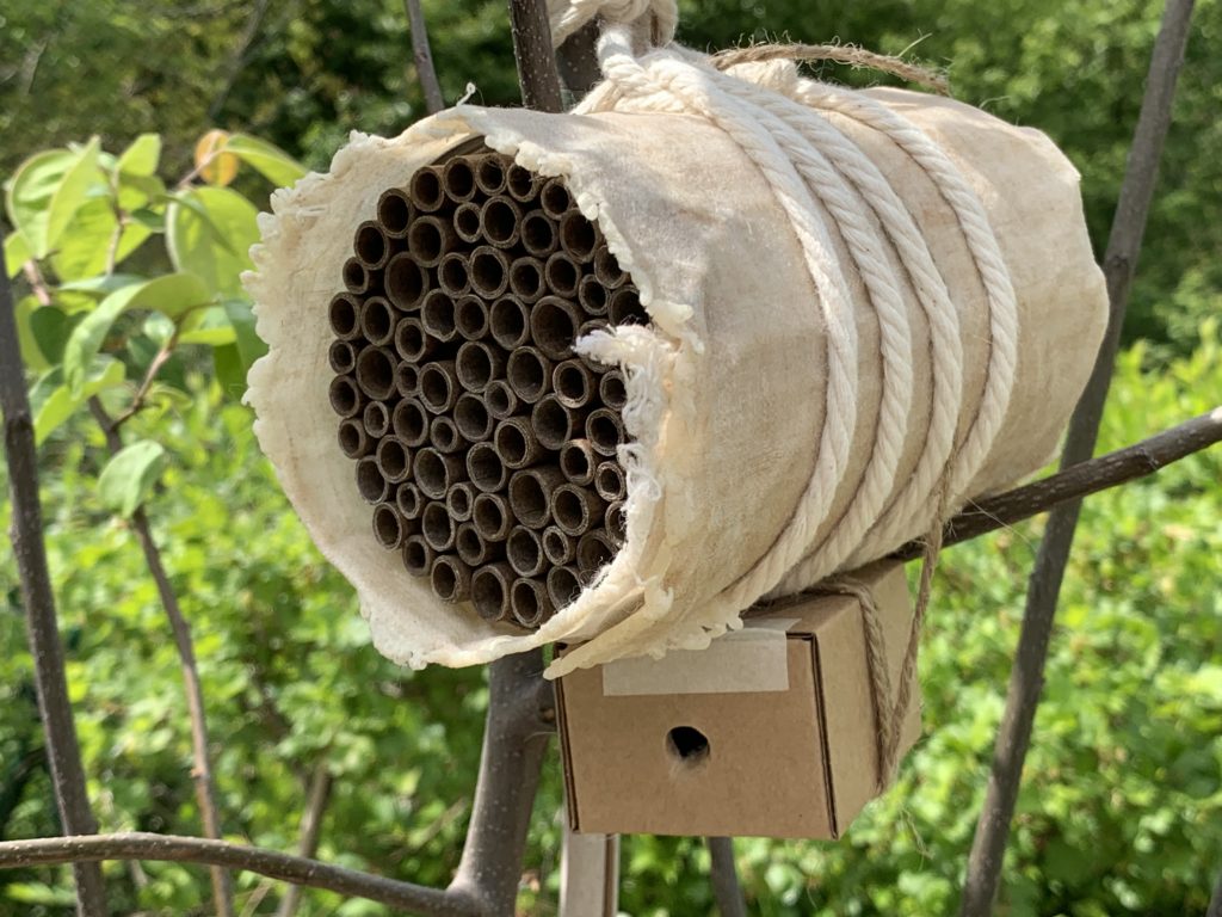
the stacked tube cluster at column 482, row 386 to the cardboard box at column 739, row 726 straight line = 101 millimeters.
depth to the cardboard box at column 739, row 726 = 498 millimeters.
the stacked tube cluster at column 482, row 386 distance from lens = 480 millimeters.
